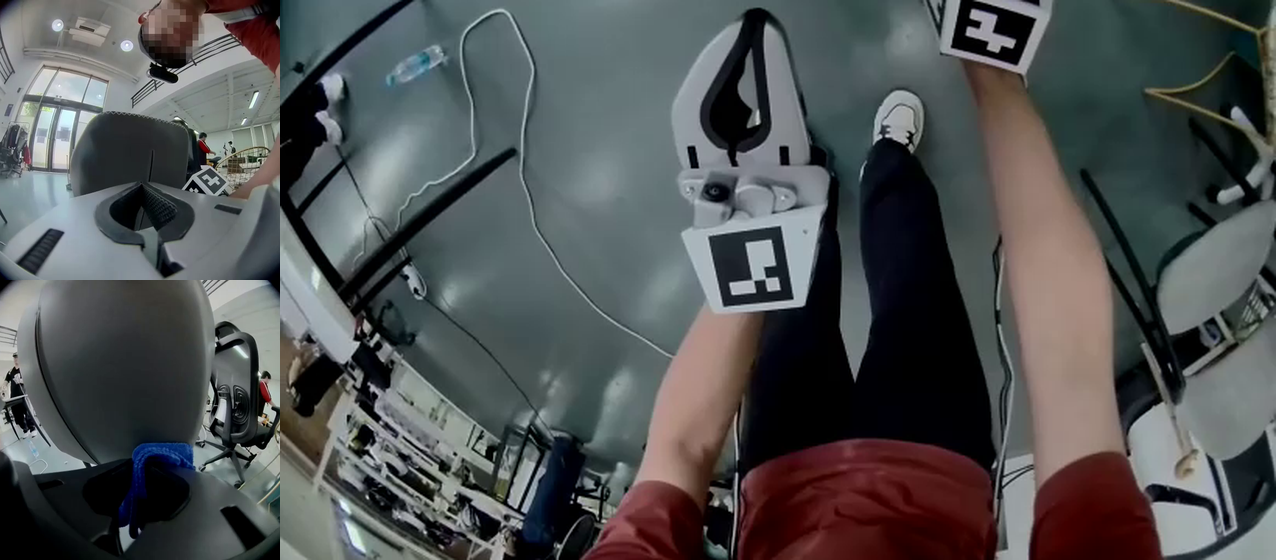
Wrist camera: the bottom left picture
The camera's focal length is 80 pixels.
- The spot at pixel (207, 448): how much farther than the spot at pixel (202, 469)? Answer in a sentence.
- The spot at pixel (207, 448) is more remote from the camera than the spot at pixel (202, 469) by 269 millimetres.
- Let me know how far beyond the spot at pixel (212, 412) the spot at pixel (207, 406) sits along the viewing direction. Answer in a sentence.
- Relative to the spot at pixel (212, 412), the spot at pixel (207, 406) is further back by 2749 millimetres.
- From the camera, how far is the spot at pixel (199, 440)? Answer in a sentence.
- From where the picture was taken, the spot at pixel (199, 440) is about 931 millimetres away.
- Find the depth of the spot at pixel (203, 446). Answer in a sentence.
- The spot at pixel (203, 446) lies at roughly 873 millimetres from the camera.
